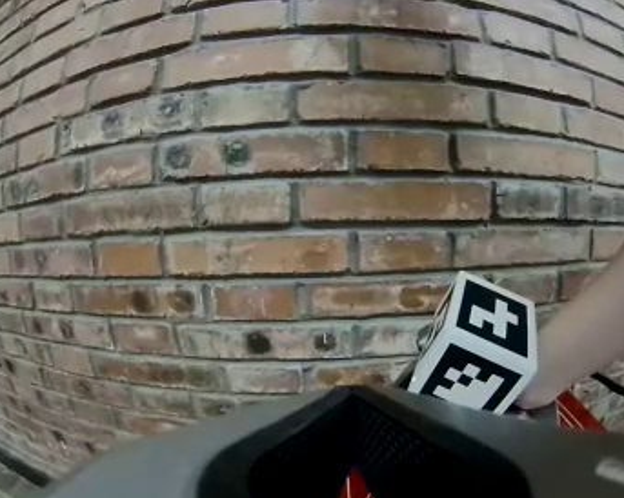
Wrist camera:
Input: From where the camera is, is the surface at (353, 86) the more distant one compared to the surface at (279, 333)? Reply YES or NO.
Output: NO
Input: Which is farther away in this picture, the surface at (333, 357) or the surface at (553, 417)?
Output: My answer is the surface at (333, 357).
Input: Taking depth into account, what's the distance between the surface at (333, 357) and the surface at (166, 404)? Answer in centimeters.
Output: It's about 28.8 cm.
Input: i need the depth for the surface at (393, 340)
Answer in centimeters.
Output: Maybe 33.5 cm.
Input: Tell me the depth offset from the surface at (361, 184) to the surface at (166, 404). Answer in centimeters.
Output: 7.7 cm, approximately.
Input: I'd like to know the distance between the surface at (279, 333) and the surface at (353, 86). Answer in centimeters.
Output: I'd say 31.6 cm.
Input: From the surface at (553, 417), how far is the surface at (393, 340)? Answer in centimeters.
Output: Around 20.3 cm, point to point.
